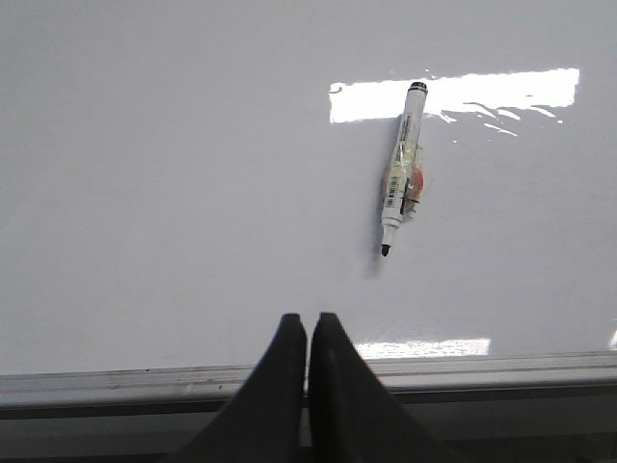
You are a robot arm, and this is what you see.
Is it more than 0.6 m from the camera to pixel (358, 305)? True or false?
false
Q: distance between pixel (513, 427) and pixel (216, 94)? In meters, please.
about 0.336 m
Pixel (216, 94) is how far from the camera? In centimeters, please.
about 38.2 cm
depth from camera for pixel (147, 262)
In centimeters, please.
about 33.4 cm
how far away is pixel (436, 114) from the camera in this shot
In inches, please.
about 15.1 in
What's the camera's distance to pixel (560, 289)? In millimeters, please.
about 339 mm
